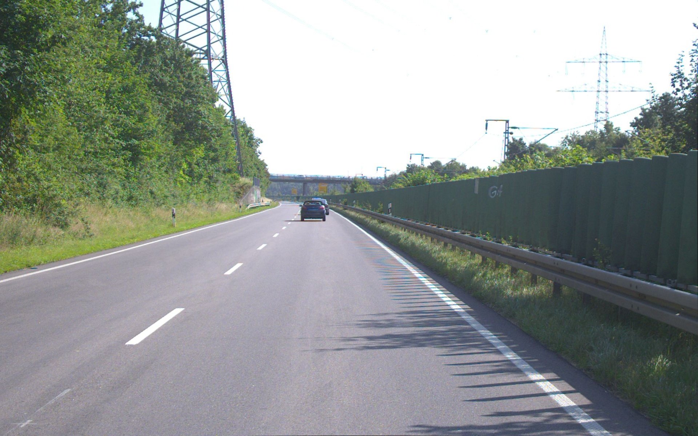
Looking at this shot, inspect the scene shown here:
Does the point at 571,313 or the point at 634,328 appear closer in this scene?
the point at 634,328

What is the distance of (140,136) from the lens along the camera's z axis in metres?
65.2

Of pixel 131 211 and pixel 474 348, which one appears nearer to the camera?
pixel 474 348

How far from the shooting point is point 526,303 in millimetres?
16389

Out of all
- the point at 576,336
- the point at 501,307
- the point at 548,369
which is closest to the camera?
the point at 548,369

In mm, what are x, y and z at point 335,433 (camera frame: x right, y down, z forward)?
(-78, 1442, 8231)

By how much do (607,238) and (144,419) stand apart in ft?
26.5

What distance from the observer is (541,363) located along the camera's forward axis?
458 inches

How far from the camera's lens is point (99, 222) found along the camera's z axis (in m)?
43.1

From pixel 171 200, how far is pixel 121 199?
16240 millimetres

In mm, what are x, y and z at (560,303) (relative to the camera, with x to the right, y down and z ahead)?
(2862, 1199, 16664)

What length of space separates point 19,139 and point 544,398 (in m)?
31.9

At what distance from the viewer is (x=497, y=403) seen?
9355 mm

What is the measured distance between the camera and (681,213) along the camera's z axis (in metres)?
11.8

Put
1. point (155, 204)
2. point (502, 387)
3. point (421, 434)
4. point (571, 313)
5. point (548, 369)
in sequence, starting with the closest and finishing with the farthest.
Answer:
1. point (421, 434)
2. point (502, 387)
3. point (548, 369)
4. point (571, 313)
5. point (155, 204)

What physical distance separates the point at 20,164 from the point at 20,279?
1831 cm

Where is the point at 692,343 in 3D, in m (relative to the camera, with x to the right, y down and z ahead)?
(3.15, 1.17, 11.36)

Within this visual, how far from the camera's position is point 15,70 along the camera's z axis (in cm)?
3382

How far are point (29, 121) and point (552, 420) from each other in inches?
1267

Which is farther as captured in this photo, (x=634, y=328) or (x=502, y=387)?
(x=634, y=328)

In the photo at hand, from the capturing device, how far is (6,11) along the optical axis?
109ft

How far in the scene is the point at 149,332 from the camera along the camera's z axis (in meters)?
13.9

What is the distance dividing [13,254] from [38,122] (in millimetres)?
12660
